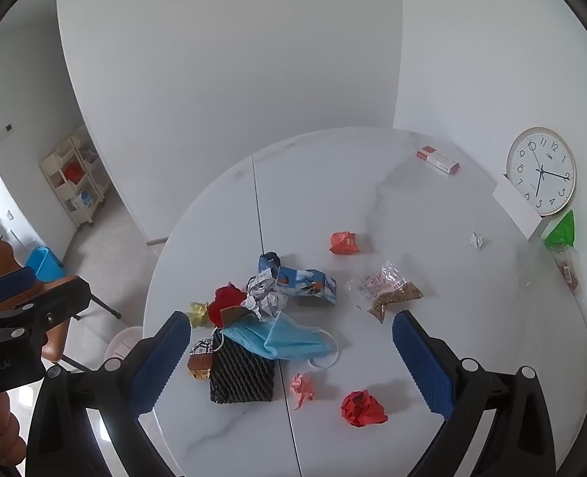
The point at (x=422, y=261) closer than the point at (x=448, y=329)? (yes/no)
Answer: no
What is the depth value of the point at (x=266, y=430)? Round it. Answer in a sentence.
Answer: The distance from the camera to the point at (x=266, y=430) is 26 cm.
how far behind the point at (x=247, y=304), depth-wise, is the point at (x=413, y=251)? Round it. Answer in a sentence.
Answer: With the point at (x=247, y=304) set to zero depth, the point at (x=413, y=251) sits at 13 cm.
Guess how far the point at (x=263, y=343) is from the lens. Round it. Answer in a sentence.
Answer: The z-distance from the camera to the point at (x=263, y=343) is 32 cm.
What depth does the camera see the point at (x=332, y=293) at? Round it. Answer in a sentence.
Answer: The camera sees the point at (x=332, y=293) at a depth of 39 cm.
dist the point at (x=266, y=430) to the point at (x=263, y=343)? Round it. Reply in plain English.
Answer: Straight-line distance, the point at (x=266, y=430) to the point at (x=263, y=343): 13 cm.
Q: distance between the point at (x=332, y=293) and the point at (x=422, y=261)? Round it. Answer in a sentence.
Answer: The straight-line distance between the point at (x=332, y=293) and the point at (x=422, y=261) is 20 cm.
